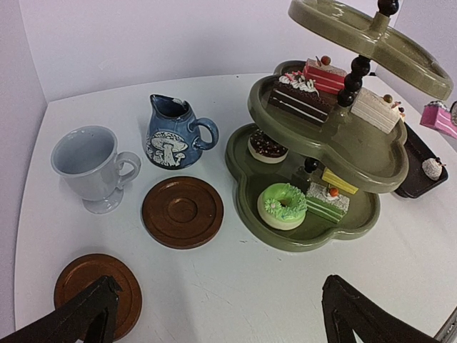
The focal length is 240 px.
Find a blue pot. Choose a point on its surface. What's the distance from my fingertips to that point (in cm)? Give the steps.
Where the fingertips would meet: pixel (220, 292), depth ≈ 9.3 cm
Blue pot: pixel (175, 146), depth ≈ 34.7 cm
Forward = object depth - fingertip depth = 34.7 - 9.3 = 25.4 cm
Right of the fingertips ≈ -6.6 cm
Down from the fingertips ≈ -8.3 cm
Distance = sqrt(forward^2 + right^2 + down^2) = sqrt(25.4^2 + (-6.6)^2 + (-8.3)^2) = 27.5 cm
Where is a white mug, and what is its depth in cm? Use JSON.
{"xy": [86, 158], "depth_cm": 29.6}
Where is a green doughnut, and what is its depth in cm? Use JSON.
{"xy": [281, 204], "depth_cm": 31.9}
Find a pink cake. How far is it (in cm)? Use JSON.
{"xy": [327, 76], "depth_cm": 30.4}
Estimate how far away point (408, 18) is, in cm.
59.3
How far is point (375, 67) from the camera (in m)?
0.809
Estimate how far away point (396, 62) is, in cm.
14.3
